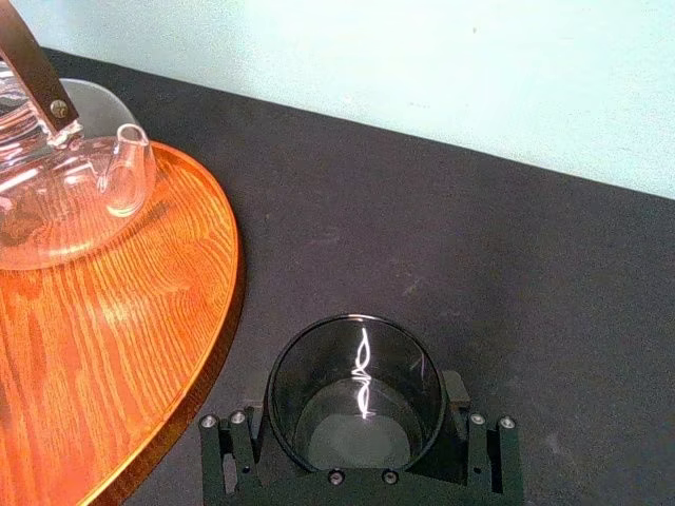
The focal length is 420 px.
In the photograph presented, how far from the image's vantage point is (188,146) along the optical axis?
367mm

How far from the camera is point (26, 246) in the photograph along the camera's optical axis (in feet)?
0.817

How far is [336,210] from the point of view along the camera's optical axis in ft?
0.983

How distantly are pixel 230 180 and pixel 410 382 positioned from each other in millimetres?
223

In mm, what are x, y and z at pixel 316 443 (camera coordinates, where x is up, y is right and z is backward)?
(-82, -10, -184)

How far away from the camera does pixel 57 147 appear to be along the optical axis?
236 millimetres

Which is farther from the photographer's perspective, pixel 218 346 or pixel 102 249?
pixel 102 249

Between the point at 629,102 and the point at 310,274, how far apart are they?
231 mm

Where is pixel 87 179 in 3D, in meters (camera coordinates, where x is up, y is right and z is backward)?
(0.048, -0.151, -0.247)

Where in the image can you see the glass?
(353, 364)

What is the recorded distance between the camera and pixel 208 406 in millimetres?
211

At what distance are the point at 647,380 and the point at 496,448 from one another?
0.116m

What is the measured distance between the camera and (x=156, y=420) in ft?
0.672

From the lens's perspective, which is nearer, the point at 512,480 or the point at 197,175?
the point at 512,480

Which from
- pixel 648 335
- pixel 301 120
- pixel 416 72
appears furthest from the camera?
pixel 301 120

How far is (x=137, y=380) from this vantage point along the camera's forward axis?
22.0cm

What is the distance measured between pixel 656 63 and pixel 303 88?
0.863 ft

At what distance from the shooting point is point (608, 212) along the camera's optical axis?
0.926 ft
